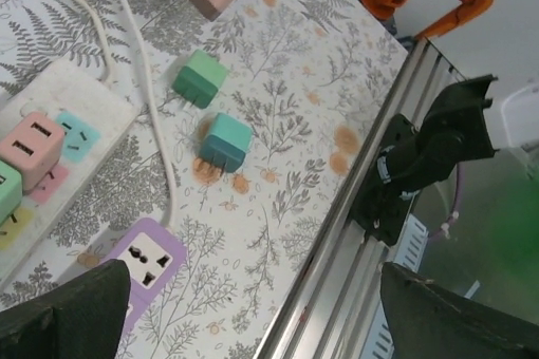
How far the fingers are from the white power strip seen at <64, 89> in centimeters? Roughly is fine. 27
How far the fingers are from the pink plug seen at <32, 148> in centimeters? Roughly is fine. 19
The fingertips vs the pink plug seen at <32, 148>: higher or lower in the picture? lower
